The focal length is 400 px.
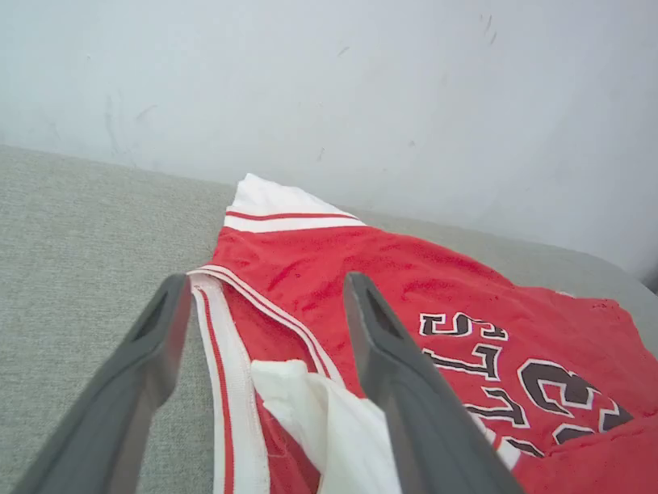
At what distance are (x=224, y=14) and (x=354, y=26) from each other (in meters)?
0.144

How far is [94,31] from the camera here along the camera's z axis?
0.353 metres

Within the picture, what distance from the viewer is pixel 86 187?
11.17 inches

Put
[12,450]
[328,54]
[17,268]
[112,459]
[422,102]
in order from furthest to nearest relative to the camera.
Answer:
[422,102], [328,54], [17,268], [12,450], [112,459]

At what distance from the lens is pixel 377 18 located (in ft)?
1.432

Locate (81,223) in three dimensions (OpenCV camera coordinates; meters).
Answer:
(-0.164, -0.015, 0.246)

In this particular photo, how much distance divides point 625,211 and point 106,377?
1018mm

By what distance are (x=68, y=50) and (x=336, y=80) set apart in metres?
0.291

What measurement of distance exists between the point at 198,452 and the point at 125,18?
0.391 m

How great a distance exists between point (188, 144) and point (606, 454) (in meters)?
0.467

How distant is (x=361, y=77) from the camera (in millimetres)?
478

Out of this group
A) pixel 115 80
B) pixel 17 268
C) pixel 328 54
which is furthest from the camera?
pixel 328 54

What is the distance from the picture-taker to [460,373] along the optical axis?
10.54 inches

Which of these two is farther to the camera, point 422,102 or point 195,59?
point 422,102

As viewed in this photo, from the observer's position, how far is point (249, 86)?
1.448 ft

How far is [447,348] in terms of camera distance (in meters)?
0.276

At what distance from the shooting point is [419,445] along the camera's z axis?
0.065 m

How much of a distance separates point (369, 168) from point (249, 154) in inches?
7.03

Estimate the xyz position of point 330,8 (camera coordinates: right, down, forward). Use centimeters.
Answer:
(0.2, -25.4, 41.2)

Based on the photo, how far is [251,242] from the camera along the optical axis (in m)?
0.275

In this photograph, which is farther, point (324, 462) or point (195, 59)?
point (195, 59)

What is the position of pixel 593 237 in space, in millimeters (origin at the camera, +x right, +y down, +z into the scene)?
(546, -22, 885)

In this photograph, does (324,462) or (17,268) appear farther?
(17,268)
